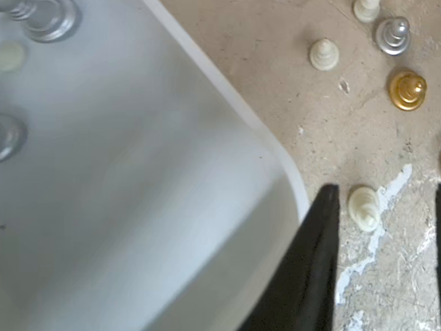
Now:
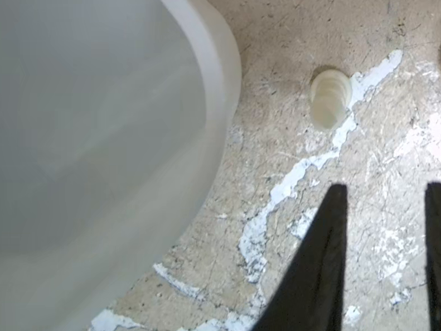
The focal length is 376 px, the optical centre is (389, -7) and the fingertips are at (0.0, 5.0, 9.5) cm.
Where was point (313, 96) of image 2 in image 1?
[351, 212]
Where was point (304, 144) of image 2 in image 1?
[347, 254]
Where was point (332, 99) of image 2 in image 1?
[365, 211]
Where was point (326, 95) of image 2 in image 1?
[360, 209]
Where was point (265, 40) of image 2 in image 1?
[310, 171]
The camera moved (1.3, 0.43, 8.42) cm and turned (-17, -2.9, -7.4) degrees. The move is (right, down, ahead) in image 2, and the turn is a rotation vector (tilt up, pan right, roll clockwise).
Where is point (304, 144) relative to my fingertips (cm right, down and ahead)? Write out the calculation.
Match in image 1: (347, 254)
Lens distortion: small
Corrected for the turn = (347, 254) rotated by (17, 2.9, 7.4) degrees = (349, 108)
Disparity in x = 349 - 304 = 45 px
Pixels from centre = 349 - 389 = -40 px
Depth = (focal length × move right - pixels from centre × move ahead) / disparity = (376 × 1.3 - (-40) × 8.42) / 45 = (488.8 - (-336.8)) / 45 = 825.6 / 45 = 18.3 cm
Right of the camera ≈ -4.2 cm
Down from the camera ≈ 6.9 cm
Offset = (right, down, depth) - fingertips = (-4.2, 6.9, 18.3) - (0.0, 5.0, 9.5) = (-4.2, 1.9, 8.8) cm
Between the fingers? no
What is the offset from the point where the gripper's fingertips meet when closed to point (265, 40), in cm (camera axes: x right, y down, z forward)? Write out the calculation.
Match in image 1: (310, 171)
Lens distortion: small
Corrected for the turn = (310, 171) rotated by (17, 2.9, 7.4) degrees = (322, 38)
Disparity in x = 322 - 265 = 57 px
Pixels from centre = 322 - 389 = -67 px
Depth = (focal length × move right - pixels from centre × move ahead) / disparity = (376 × 1.3 - (-67) × 8.42) / 57 = (488.8 - (-564.14)) / 57 = 1052.94 / 57 = 18.5 cm
Right of the camera = (x - centre x) × depth / focal length = (265 - 389) × 18.5 / 376 = -6.1 cm
Down from the camera = (y - centre y) × depth / focal length = (40 - (-7)) × 18.5 / 376 = 2.3 cm
Offset = (right, down, depth) - fingertips = (-6.1, 2.3, 18.5) - (0.0, 5.0, 9.5) = (-6.1, -2.7, 9.0) cm
Between the fingers? no
